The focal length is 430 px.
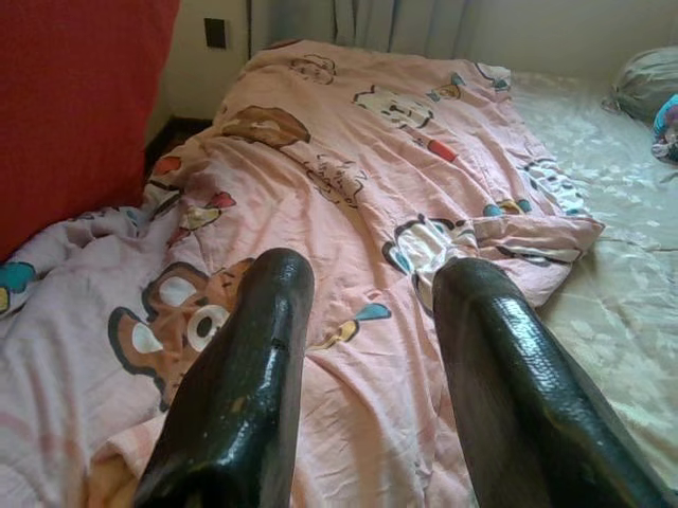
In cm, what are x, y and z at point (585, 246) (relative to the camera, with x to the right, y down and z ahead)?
(26.7, -0.7, 46.4)

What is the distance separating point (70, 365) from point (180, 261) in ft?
0.454

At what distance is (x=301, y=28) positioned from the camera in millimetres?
908

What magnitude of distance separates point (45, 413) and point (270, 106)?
1.674ft

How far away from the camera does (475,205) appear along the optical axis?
50.8cm

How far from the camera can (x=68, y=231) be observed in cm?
36.4

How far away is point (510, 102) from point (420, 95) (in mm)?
176

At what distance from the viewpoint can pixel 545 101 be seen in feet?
2.793

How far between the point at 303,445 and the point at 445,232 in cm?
29.0

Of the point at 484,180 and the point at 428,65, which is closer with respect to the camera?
the point at 484,180

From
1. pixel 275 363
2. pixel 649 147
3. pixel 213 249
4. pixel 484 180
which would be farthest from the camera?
pixel 649 147

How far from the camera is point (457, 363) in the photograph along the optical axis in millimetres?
88

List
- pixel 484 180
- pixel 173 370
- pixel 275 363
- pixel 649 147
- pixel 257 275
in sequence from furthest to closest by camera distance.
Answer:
pixel 649 147 > pixel 484 180 > pixel 173 370 > pixel 257 275 > pixel 275 363

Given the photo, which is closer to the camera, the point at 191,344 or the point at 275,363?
the point at 275,363

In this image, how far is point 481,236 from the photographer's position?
0.436m

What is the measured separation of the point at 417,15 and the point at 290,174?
0.594 m

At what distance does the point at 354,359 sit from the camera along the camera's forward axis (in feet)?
0.921

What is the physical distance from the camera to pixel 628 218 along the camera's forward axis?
571 mm

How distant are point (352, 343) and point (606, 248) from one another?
15.17 inches

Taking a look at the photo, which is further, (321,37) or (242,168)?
(321,37)

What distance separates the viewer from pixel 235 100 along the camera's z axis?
66.6 cm

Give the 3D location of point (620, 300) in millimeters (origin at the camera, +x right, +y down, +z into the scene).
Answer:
(292, 50, 443)

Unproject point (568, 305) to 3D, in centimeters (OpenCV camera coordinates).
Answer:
(22.8, 5.4, 42.6)
